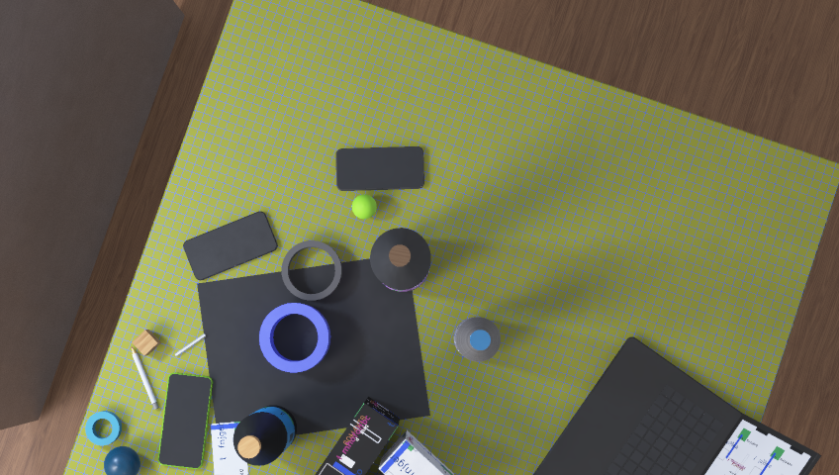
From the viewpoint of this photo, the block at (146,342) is 2.06 m away.
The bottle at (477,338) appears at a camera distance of 1.89 m.
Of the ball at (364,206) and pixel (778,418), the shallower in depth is the ball at (364,206).
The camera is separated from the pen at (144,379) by 2.08 m.
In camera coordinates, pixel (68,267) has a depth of 2.69 m.
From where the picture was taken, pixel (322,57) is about 2.12 m away.
